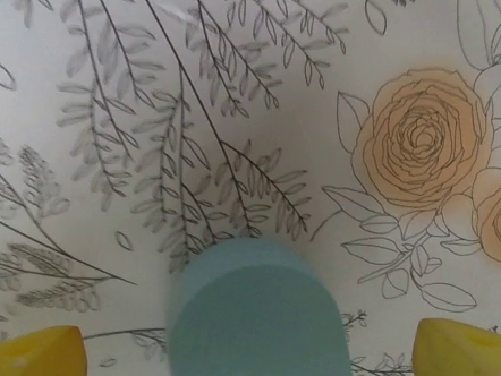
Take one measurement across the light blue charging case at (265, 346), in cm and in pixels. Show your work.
Physical size ≈ 3.8 cm
Endpoints: (168, 346), (346, 346)
Size in the image = 346 - 168 = 178 px
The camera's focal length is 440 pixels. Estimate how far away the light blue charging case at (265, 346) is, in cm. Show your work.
Depth = focal length * physical size / size in the image = 440 * 3.8 / 178 = 9.4 cm
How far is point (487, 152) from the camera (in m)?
0.125
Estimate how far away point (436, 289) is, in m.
0.131
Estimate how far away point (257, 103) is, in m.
0.110
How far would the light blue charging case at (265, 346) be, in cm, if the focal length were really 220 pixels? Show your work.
Depth = focal length * physical size / size in the image = 220 * 3.8 / 178 = 4.7 cm
